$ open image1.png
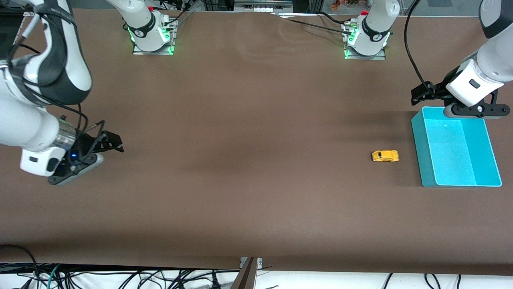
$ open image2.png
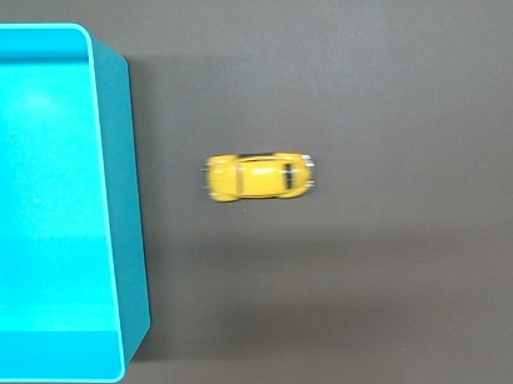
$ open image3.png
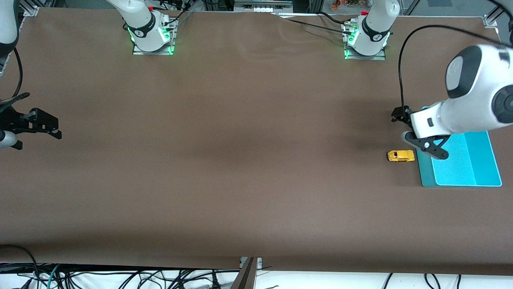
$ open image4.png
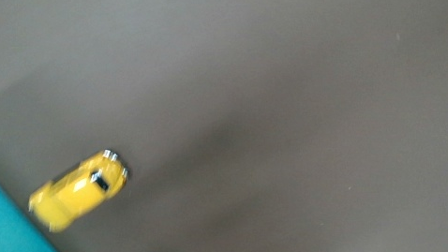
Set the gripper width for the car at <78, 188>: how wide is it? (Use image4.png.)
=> 4.6 cm
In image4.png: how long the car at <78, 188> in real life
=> 11.1 cm
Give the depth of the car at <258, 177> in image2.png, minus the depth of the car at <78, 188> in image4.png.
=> 10.7 cm
